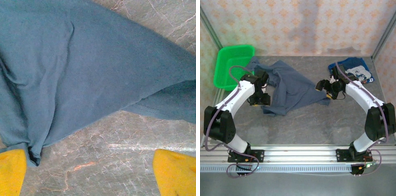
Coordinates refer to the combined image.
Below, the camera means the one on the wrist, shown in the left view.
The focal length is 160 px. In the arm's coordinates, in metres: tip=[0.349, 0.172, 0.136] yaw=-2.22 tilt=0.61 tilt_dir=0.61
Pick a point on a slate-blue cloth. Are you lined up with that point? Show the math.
Slate-blue cloth: at (79, 69)
Spot straight below the gripper: (143, 104)
Offset right in the picture ≈ -0.092 m
Offset up in the picture ≈ 0.035 m
Picture right, in the arm's axes = (cos(yaw), sin(yaw)) = (cos(-2.22), sin(-2.22)) = (-0.605, -0.797)
Picture up, in the arm's axes = (-sin(yaw), cos(yaw)) = (0.797, -0.605)
Move = offset right × picture right + offset up × picture up = -0.092 × (-0.605, -0.797) + 0.035 × (0.797, -0.605) = (0.084, 0.052) m
New position = tip + move = (0.349, 0.172) + (0.084, 0.052) = (0.433, 0.224) m
Length of the move = √(0.084² + 0.052²) = 0.099 m
Lined up (within 0.02 m)? 0.099 ≥ 0.02, so no
